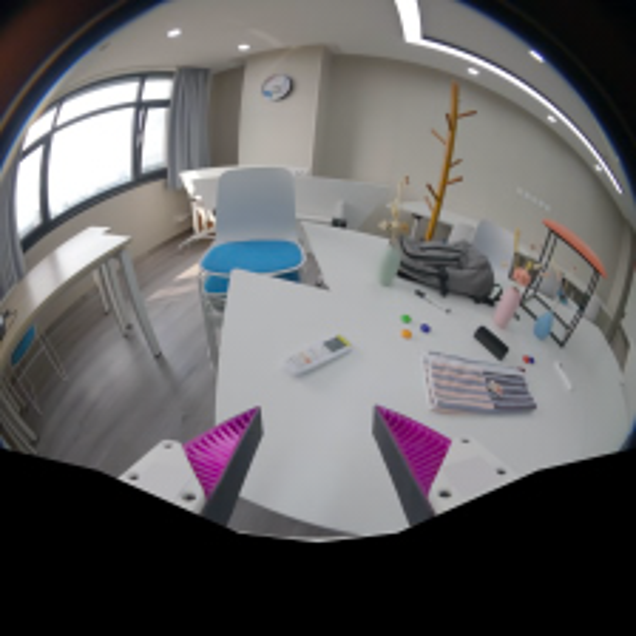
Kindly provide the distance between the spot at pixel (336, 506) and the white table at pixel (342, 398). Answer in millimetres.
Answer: Roughly 221 millimetres in a straight line.
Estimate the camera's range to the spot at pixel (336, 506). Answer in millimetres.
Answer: The camera is 305 millimetres from the spot at pixel (336, 506).
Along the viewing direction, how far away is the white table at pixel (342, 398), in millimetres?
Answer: That's 479 millimetres.
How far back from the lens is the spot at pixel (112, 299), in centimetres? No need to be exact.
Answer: Approximately 130 centimetres.
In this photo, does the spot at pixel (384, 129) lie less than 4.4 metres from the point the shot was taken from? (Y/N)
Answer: Y
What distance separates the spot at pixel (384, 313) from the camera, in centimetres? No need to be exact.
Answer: Depth: 73 centimetres.
